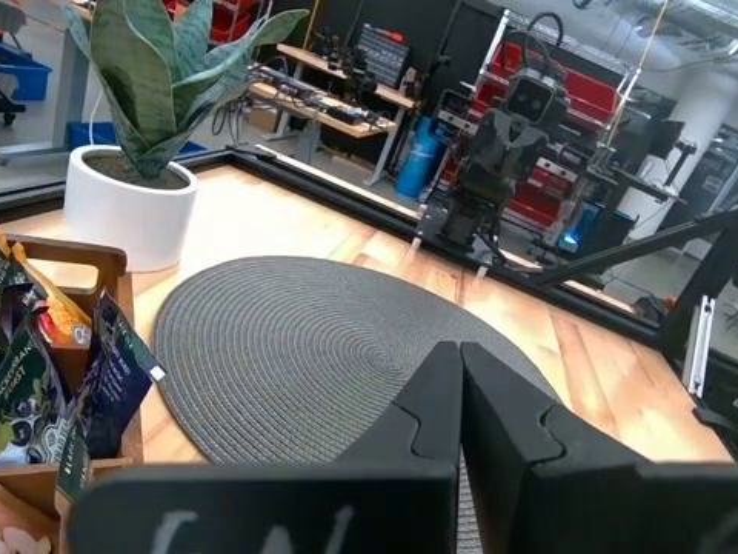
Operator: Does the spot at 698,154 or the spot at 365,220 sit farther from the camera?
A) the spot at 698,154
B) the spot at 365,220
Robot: A) the spot at 698,154
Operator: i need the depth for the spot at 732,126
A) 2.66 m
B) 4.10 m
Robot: B) 4.10 m
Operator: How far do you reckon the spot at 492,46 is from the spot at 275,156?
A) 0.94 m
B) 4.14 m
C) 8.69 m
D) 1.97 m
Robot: B) 4.14 m
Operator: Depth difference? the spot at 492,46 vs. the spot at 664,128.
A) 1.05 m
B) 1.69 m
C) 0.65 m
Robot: C) 0.65 m
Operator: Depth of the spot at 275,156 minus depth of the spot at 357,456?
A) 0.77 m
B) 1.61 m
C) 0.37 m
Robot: A) 0.77 m
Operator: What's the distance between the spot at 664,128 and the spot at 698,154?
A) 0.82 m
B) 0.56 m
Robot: A) 0.82 m
